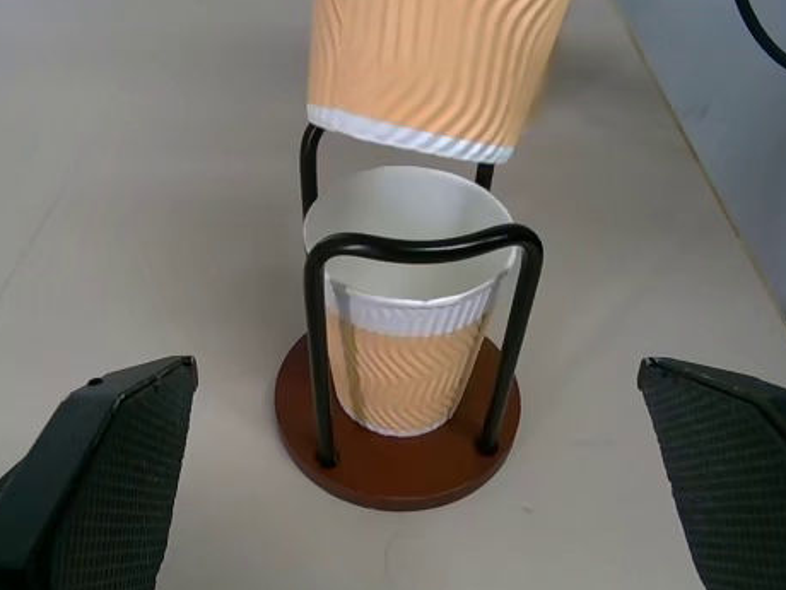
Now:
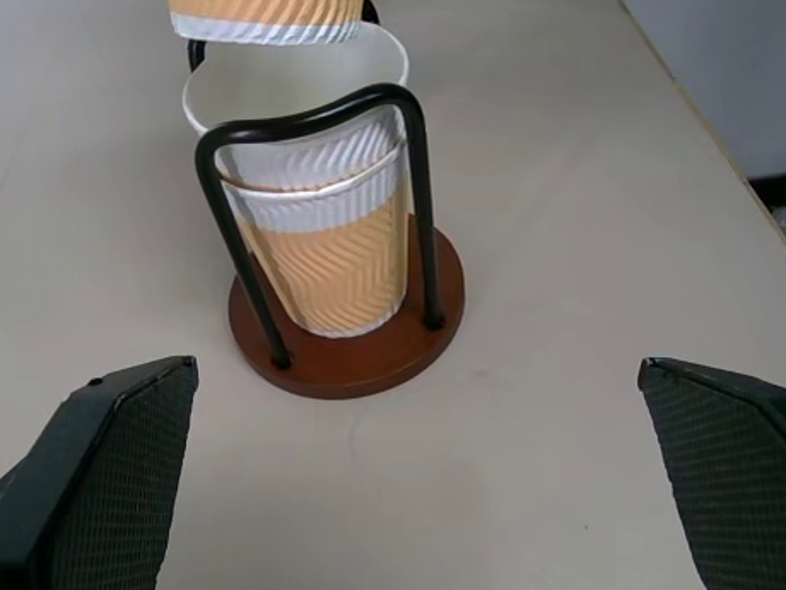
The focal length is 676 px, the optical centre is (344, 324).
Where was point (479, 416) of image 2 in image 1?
[520, 554]
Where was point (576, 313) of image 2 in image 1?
[628, 460]
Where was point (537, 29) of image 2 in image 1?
[609, 157]
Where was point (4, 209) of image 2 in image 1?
[50, 233]
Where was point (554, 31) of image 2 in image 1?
[626, 162]
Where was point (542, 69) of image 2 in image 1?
[611, 198]
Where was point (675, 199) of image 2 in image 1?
[735, 357]
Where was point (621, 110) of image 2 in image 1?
[686, 255]
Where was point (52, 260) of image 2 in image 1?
[92, 298]
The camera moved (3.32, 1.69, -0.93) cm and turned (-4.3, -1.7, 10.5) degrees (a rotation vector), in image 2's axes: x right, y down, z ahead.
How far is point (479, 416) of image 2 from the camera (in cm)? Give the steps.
Match in image 1: (520, 554)
Lens distortion: small
Corrected for the turn = (520, 554) rotated by (4.3, 1.7, -10.5) degrees = (572, 464)
Shift in x = 572 - 479 = 93 px
Pixels from centre = 572 - 344 = 228 px
Depth = (focal length * move right - pixels from centre * move ahead) / shift = (676 * 3.32 - 228 * (-0.93)) / 93 = (2244.32 - (-212.04)) / 93 = 2456.36 / 93 = 26.4 cm
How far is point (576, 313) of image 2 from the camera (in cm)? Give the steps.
Match in image 1: (628, 460)
Lens distortion: small
Corrected for the turn = (628, 460) rotated by (4.3, 1.7, -10.5) degrees = (665, 354)
Shift in x = 665 - 576 = 89 px
Pixels from centre = 665 - 344 = 321 px
Depth = (focal length * move right - pixels from centre * move ahead) / shift = (676 * 3.32 - 321 * (-0.93)) / 89 = (2244.32 - (-298.53)) / 89 = 2542.85 / 89 = 28.6 cm
